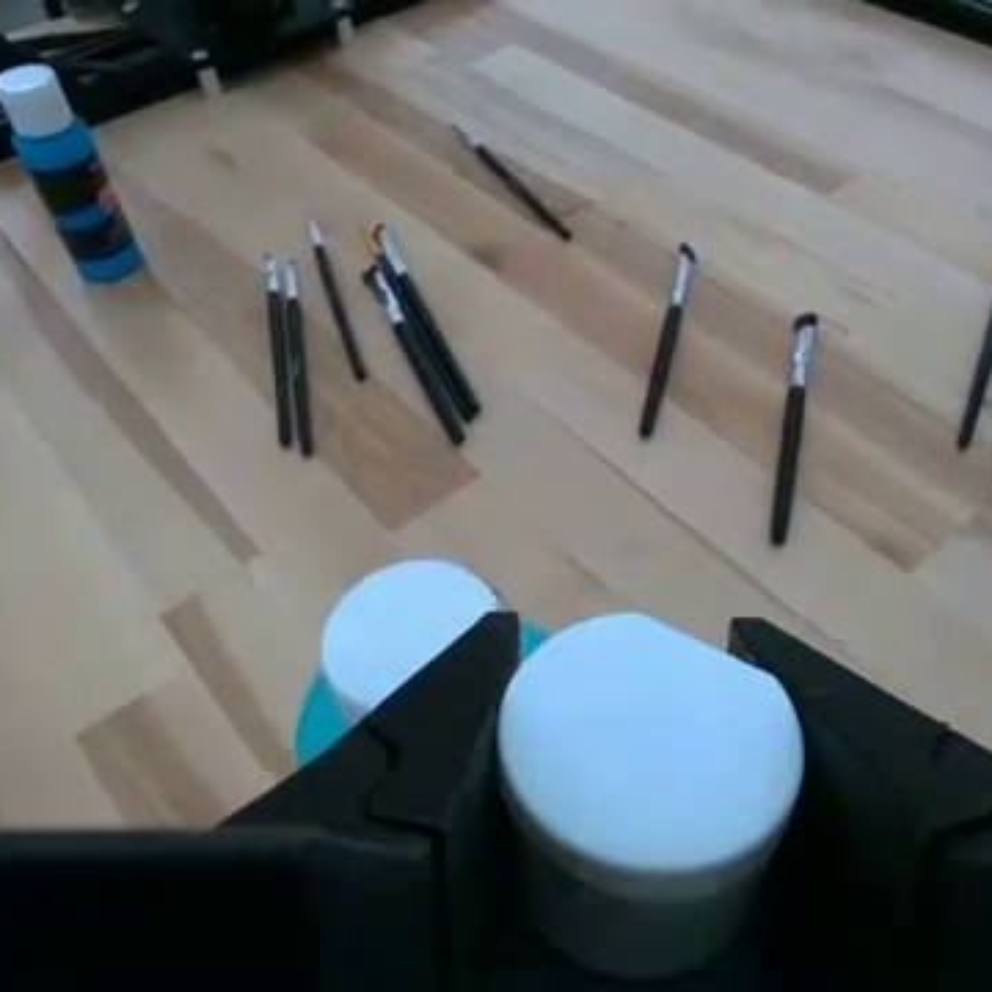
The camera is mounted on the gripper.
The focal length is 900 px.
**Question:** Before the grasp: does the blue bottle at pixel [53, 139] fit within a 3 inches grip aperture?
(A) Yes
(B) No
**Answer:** (A) Yes

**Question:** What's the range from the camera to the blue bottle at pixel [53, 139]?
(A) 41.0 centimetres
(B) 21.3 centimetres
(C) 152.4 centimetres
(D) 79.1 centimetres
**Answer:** (A) 41.0 centimetres

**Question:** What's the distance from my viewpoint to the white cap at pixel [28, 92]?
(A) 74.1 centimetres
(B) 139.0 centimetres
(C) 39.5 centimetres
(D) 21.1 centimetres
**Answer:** (C) 39.5 centimetres

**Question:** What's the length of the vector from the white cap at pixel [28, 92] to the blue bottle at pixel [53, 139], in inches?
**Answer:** 0.8 inches

